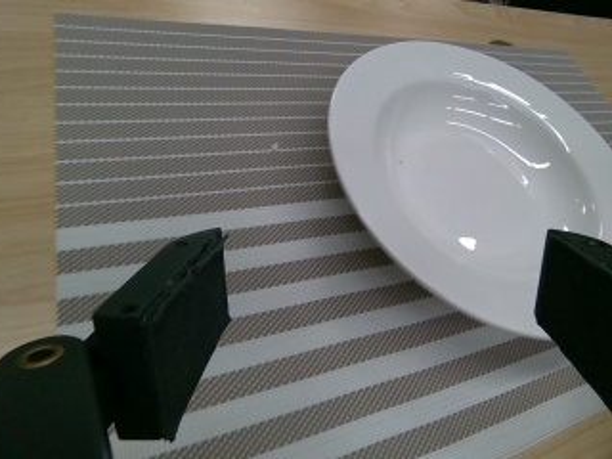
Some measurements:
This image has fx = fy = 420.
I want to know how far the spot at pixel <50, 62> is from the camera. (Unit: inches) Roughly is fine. The depth is 9 in.
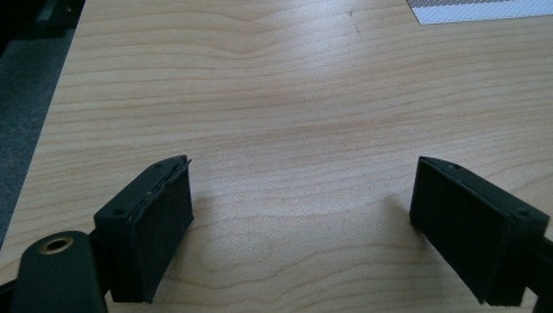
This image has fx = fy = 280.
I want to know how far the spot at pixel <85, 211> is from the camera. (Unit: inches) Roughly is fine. The depth is 4 in.
